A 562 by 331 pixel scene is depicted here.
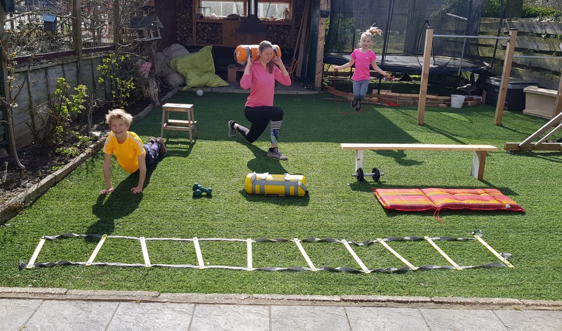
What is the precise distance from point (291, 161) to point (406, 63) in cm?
734

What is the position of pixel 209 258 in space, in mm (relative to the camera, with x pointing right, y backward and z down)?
(-574, -3760, 742)

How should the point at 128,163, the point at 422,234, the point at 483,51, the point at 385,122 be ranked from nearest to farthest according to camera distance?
the point at 422,234 → the point at 128,163 → the point at 385,122 → the point at 483,51

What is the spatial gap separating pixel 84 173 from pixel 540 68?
1028 cm

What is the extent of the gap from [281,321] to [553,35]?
10.5 meters

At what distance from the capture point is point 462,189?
5.45m

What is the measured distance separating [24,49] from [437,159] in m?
5.81

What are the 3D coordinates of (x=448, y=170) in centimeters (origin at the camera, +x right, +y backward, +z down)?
(222, -624, 7)

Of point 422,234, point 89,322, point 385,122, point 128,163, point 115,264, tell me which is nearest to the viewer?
point 89,322

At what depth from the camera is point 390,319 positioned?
10.0 feet

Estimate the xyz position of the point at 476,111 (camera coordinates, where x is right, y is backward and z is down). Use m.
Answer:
(4.46, -10.78, -1.24)

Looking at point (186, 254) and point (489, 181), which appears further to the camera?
point (489, 181)

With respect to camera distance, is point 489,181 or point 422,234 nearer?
point 422,234

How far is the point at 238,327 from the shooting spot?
2.92 metres

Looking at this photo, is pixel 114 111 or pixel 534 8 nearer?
pixel 114 111

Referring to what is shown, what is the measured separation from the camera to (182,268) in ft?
11.7

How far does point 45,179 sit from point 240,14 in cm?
1162

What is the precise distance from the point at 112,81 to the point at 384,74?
5.12 metres

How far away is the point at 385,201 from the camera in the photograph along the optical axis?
4930mm

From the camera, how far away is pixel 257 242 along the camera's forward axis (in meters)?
4.07

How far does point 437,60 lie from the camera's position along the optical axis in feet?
44.3

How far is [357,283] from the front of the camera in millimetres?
3467

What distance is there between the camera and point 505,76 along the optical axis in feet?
29.4
